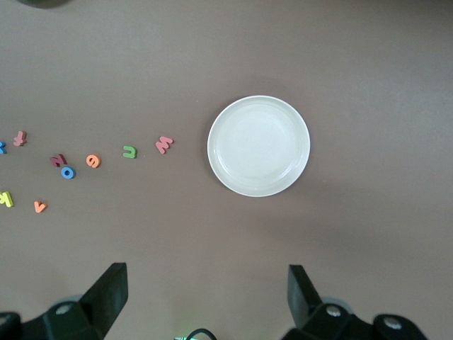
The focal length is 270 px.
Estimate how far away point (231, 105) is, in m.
0.51
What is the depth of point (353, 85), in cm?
52.1
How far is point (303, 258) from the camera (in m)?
0.61
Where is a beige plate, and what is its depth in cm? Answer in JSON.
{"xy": [257, 145], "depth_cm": 54.8}
